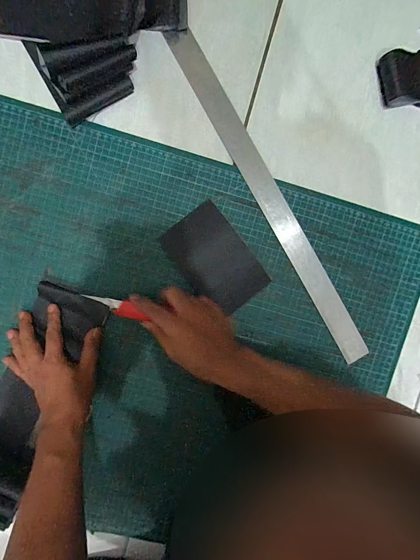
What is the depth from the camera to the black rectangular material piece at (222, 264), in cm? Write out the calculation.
Edge pixels: (180, 219), (246, 303)
Actual size across the line of sight: about 16.2 cm
Size in the image = sqrt((246 - 180)^2 + (303 - 219)^2) = 107 px
Focal length: about 270 px
Depth = focal length * actual size / size in the image = 270 * 16.2 / 107 = 40.9 cm
